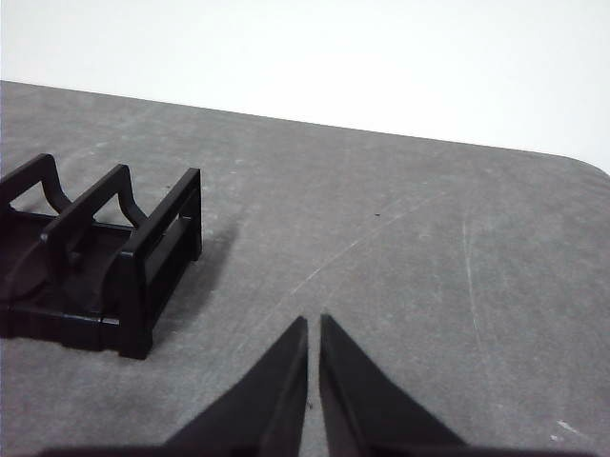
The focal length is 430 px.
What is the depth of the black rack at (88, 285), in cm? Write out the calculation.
Physical size ≈ 11.4 cm
Edges: (88, 348), (104, 176)
Apparent size = √((104 − 88)² + (348 − 176)²) = 173 px
Distance = focal length × physical size / apparent size = 430 × 11.4 / 173 = 28.3 cm
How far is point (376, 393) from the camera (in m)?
0.080
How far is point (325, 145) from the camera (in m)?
0.629
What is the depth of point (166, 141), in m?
0.566
